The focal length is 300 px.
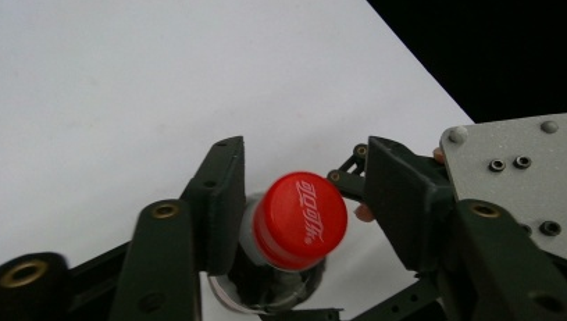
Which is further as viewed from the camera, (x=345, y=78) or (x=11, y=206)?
(x=345, y=78)

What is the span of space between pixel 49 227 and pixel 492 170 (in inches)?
11.71

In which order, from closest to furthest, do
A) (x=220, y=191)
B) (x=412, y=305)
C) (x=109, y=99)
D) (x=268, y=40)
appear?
(x=220, y=191) < (x=412, y=305) < (x=109, y=99) < (x=268, y=40)

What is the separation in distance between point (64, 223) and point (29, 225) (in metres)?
0.023

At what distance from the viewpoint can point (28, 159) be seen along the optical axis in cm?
25.4

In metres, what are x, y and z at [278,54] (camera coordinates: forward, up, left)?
(0.378, 0.133, 0.006)

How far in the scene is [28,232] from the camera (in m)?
0.235

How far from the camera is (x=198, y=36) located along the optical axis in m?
0.352

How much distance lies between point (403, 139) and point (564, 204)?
0.984 feet

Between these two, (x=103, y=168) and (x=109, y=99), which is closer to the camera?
(x=103, y=168)

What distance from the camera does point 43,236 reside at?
0.237 metres

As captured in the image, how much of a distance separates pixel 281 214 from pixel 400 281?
27.4cm

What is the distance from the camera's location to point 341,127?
363 mm

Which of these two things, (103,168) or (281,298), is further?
(103,168)

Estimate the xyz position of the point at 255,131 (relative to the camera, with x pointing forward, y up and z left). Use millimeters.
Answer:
(327, 32, 31)

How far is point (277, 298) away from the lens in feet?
0.479

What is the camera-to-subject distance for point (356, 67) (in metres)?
0.410

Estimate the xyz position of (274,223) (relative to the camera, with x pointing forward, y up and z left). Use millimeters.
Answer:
(92, -19, 3)

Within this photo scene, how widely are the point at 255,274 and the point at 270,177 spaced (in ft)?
0.577

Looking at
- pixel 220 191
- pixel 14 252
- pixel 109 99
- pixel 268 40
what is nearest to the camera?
pixel 220 191

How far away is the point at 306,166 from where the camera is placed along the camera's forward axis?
0.330 m

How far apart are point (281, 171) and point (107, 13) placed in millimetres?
258

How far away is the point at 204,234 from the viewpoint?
0.078 m
